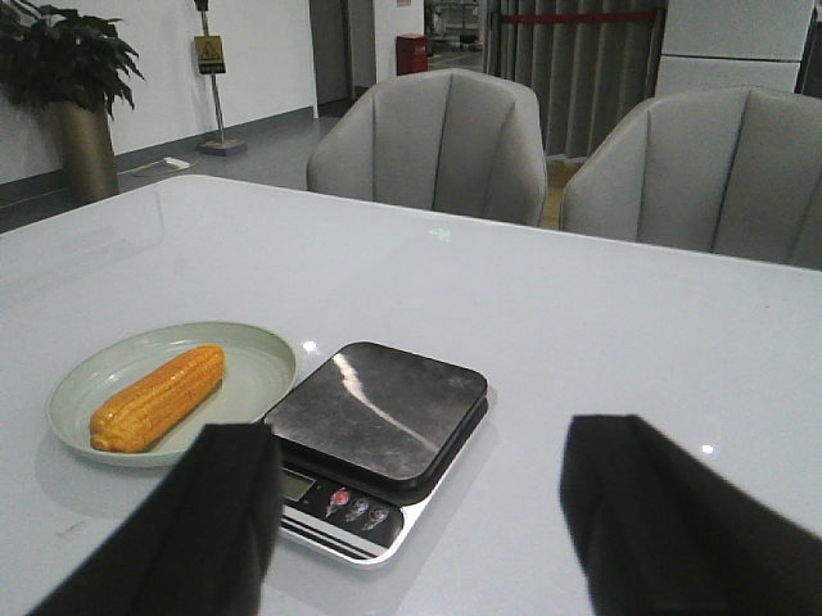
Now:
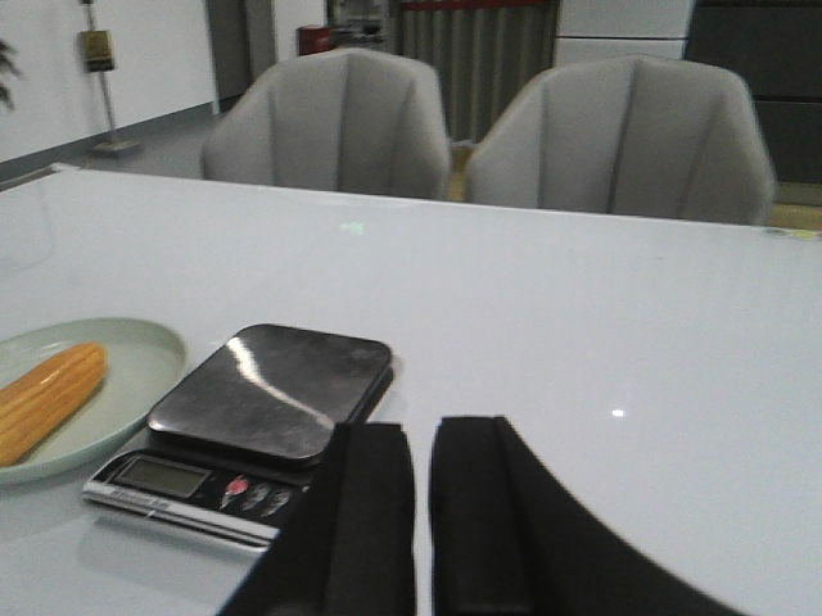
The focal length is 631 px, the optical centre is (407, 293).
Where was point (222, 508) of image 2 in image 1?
[327, 517]
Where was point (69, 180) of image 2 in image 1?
[184, 184]
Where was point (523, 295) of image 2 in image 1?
[617, 332]
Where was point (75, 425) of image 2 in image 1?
[195, 422]
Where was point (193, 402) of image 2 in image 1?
[302, 412]
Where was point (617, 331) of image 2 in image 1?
[714, 379]
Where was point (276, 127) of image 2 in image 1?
[378, 143]
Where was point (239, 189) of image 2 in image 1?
[341, 202]
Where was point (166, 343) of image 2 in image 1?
[277, 351]
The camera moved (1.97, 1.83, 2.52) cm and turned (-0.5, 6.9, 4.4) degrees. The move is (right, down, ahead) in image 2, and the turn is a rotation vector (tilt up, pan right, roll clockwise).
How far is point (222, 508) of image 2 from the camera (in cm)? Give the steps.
Same point in image 1: (327, 517)
Lens distortion: small
Corrected for the turn = (327, 517) rotated by (0.5, -6.9, -4.4) degrees = (266, 524)
Shift in x = 266 - 222 = 44 px
Pixels from centre = 266 - 407 = -141 px
Depth = (focal length * move right - pixels from centre * move ahead) / shift = (631 * 1.97 - (-141) * 2.52) / 44 = (1243.07 - (-355.32)) / 44 = 1598.39 / 44 = 36.3 cm
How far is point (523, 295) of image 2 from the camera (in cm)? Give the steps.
Same point in image 1: (617, 332)
Lens distortion: small
Corrected for the turn = (617, 332) rotated by (0.5, -6.9, -4.4) degrees = (538, 312)
Shift in y = 312 - 295 = 17 px
Pixels from centre = 312 - 293 = 19 px
Depth = (focal length * move down - pixels from centre * move ahead) / shift = (631 * 1.83 - 19 * 2.52) / 17 = (1154.73 - 47.88) / 17 = 1106.85 / 17 = 65.1 cm
